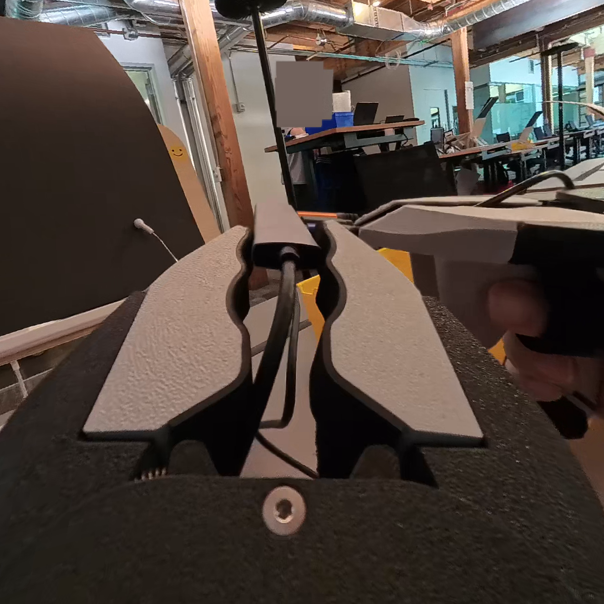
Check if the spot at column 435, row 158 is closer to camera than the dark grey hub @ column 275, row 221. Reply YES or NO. NO
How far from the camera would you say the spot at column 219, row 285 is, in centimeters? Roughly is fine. I'd say 10cm.
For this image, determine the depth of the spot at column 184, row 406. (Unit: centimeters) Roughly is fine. It's 7cm away.
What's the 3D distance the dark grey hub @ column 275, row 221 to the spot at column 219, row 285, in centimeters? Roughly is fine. It comes to 4cm.
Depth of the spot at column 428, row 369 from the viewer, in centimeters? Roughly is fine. That's 8cm.
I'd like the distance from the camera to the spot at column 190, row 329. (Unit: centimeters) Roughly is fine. Somewhere near 8cm.
